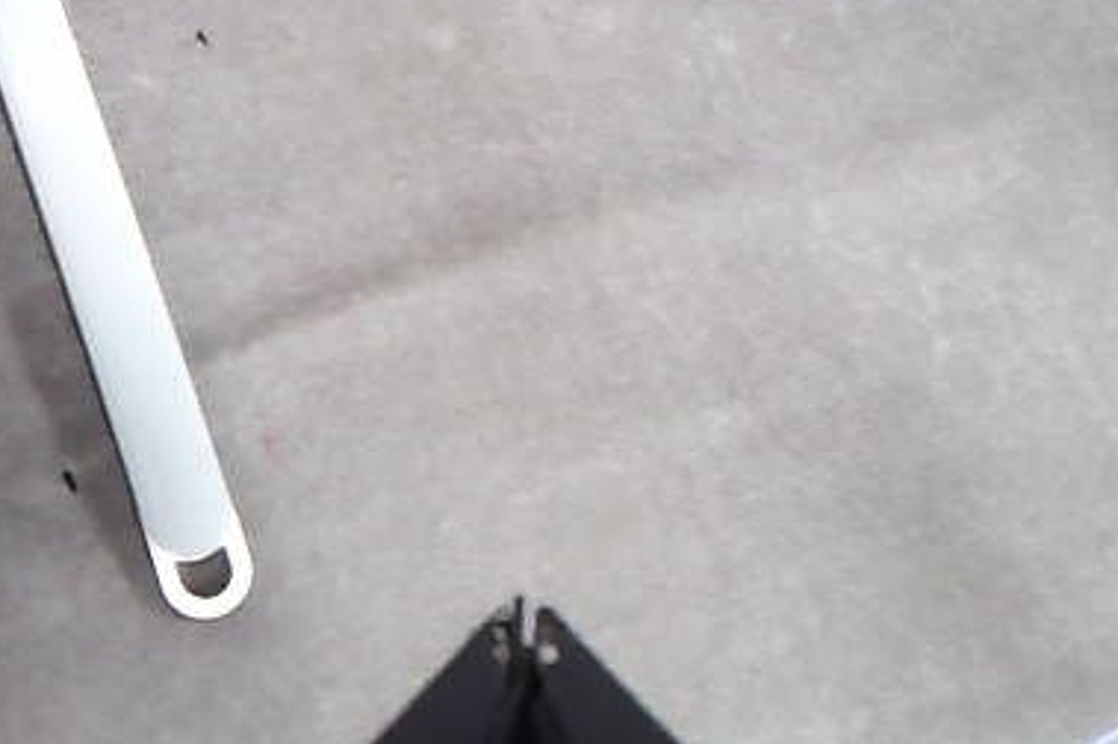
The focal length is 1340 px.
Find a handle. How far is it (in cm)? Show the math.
Location: (196, 541)
Edge pixels: (63, 279), (145, 252)
Apparent size = √((145 − 63)² + (279 − 252)²) = 86 px
Actual size ≈ 1.8 cm
Distance from the camera = focal length × actual size ÷ apparent size = 1340 × 1.8 ÷ 86 = 28.0 cm
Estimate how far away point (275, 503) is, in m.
0.30
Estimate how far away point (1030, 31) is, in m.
0.45
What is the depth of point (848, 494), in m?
0.35
